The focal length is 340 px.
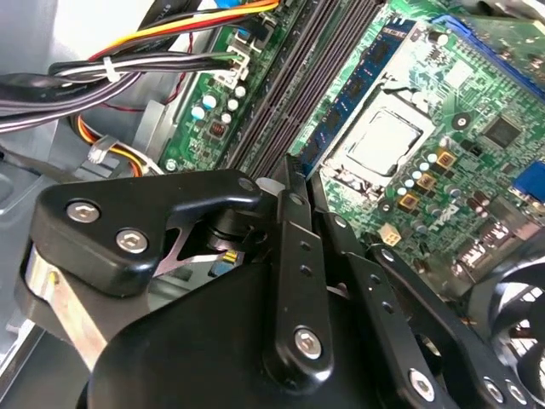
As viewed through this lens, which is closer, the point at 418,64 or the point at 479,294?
the point at 418,64

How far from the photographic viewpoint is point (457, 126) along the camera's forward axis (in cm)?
21.5

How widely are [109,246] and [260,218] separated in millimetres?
53

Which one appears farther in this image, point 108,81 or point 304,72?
point 304,72

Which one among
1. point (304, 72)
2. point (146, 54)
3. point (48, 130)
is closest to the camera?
point (146, 54)

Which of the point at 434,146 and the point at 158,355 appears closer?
the point at 158,355

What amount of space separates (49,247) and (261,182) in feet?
0.270

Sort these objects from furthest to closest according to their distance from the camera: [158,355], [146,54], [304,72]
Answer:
[304,72] > [146,54] > [158,355]

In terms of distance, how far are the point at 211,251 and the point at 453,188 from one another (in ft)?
0.639

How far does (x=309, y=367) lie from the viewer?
61 mm

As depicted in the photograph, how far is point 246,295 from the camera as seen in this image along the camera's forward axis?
7.9cm

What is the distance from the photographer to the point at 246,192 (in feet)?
0.372

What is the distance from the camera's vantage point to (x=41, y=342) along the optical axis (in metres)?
0.196

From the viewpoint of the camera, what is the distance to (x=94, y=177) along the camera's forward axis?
18.4 cm

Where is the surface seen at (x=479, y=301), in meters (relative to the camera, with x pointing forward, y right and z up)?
(0.216, 0.134, -0.064)

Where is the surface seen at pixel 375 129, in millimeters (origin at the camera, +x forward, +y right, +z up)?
(209, 64, 45)

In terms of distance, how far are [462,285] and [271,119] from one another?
0.577ft

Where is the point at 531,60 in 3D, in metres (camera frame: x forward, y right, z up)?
(0.152, 0.119, 0.064)

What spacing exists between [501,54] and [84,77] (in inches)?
7.81

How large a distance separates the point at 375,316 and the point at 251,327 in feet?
0.101

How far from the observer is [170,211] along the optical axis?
0.290 feet

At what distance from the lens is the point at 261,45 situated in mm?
175

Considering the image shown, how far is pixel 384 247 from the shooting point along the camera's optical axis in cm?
12.7
